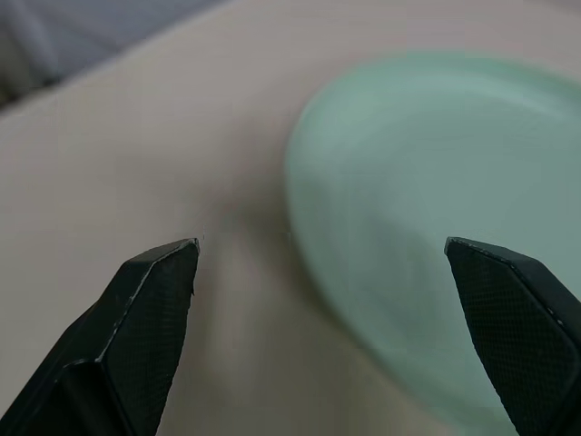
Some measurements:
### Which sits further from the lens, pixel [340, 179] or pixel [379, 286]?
pixel [340, 179]

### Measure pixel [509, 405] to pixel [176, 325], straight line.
75 mm

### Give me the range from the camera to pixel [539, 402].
65 mm

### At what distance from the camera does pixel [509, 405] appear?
73 mm

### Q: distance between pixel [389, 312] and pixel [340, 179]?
62 mm

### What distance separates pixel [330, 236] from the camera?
138 mm

